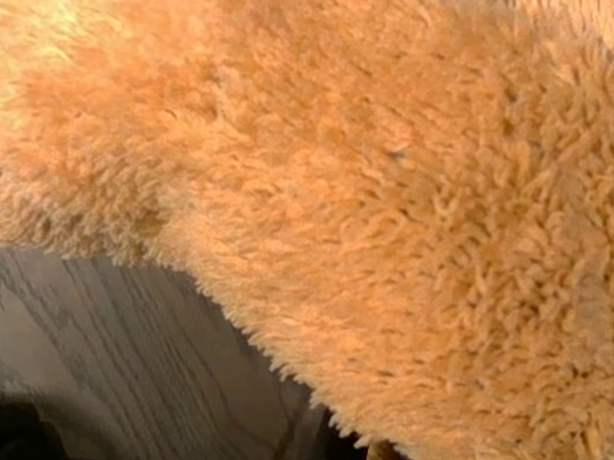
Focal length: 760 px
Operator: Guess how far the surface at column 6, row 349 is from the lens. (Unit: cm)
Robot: Depth: 51.4 centimetres.
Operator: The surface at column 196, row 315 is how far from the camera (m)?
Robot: Somewhere near 0.490 metres.
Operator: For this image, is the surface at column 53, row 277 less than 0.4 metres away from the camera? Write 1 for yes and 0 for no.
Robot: 0
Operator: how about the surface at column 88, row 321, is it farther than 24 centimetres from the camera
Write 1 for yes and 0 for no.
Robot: 1
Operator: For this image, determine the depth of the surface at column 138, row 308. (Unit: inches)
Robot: The camera is 19.3 inches from the surface at column 138, row 308.
